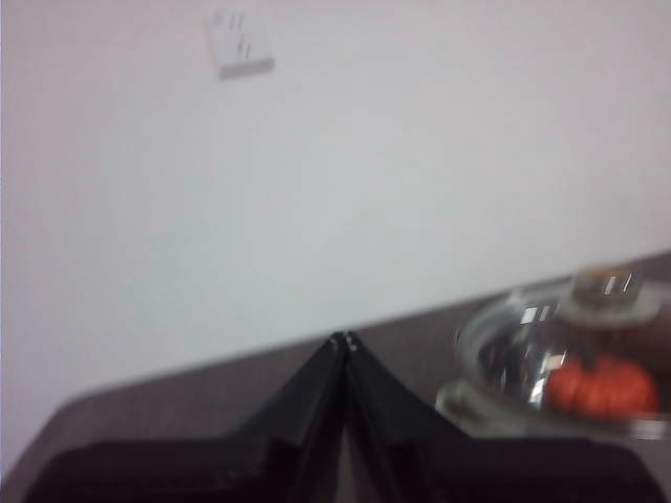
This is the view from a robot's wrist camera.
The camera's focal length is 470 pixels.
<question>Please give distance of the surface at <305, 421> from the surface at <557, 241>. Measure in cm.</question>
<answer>95.0 centimeters</answer>
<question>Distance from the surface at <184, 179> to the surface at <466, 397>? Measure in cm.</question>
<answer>58.9 centimeters</answer>
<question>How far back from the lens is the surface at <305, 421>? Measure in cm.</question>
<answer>8.4 centimeters</answer>
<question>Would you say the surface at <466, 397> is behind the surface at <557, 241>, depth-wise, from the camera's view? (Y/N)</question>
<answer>N</answer>
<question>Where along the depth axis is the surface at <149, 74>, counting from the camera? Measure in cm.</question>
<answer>74.7 centimeters</answer>
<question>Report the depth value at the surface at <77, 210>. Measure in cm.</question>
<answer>75.8 centimeters</answer>
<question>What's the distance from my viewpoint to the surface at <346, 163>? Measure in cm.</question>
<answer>82.6 centimeters</answer>
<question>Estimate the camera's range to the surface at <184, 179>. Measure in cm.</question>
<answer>78.0 centimeters</answer>
